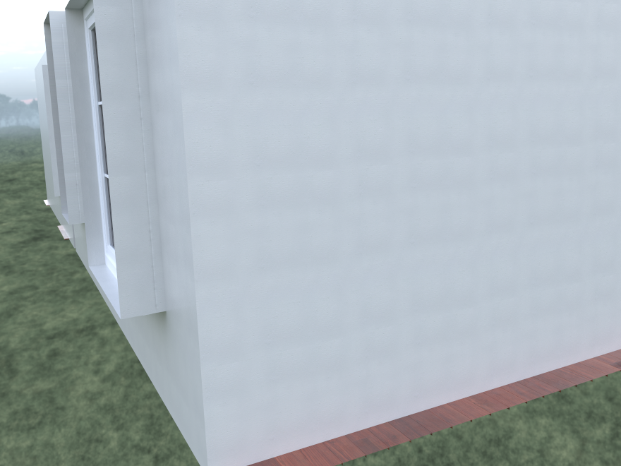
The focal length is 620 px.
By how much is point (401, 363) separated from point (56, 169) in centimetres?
749

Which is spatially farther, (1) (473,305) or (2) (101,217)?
(2) (101,217)

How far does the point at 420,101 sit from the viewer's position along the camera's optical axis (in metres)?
3.51

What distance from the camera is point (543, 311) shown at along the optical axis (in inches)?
165

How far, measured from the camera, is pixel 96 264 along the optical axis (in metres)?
5.02

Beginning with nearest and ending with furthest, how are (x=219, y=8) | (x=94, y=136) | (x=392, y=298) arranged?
1. (x=219, y=8)
2. (x=392, y=298)
3. (x=94, y=136)

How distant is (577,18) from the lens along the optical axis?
3.95 metres

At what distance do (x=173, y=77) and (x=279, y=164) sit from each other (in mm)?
677

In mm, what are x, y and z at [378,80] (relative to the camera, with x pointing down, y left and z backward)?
(-836, -373, -3370)

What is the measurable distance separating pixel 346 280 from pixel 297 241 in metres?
0.38

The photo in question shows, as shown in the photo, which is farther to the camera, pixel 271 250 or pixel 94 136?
pixel 94 136

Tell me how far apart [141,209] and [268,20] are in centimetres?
133

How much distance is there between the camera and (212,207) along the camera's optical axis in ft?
10.1

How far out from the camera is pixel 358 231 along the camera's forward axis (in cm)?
346

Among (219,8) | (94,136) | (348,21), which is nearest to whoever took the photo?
(219,8)

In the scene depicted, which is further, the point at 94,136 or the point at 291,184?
the point at 94,136

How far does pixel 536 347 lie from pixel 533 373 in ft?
0.58

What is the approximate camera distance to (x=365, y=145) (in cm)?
340

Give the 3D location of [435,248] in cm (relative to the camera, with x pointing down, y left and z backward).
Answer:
(9, -74, -372)

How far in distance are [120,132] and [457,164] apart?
1963mm

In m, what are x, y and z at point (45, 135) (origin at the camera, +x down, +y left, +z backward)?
(-1.58, 4.31, -10.14)

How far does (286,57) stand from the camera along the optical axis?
311cm

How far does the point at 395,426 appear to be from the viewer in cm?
369
